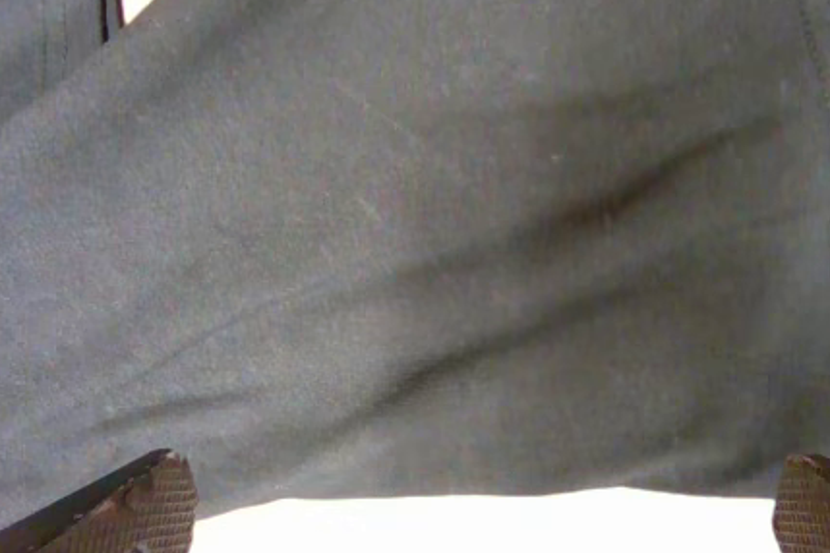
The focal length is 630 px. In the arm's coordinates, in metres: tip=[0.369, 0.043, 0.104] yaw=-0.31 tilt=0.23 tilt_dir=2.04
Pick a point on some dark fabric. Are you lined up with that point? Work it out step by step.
Dark fabric: pixel (471, 217)
Going straight down, the gripper lands at: (542, 274)
Offset right in the image ≈ -0.024 m
Offset up in the image ≈ 0.018 m
Image right, in the arm's axes = (cos(yaw), sin(yaw)) = (cos(-0.31), sin(-0.31)) = (0.952, -0.305)
Image up, in the arm's axes = (-sin(yaw), cos(yaw)) = (0.305, 0.952)
Move = offset right · image right + offset up · image up = -0.024 · (0.952, -0.305) + 0.018 · (0.305, 0.952) = (-0.017, 0.024) m
Goal = tip + move = (0.369, 0.043) + (-0.017, 0.024) = (0.352, 0.067) m
Length of the move = √((-0.017)² + 0.024²) = 0.029 m
Lined up (within 0.02 m)? 0.029 ≥ 0.02, so no
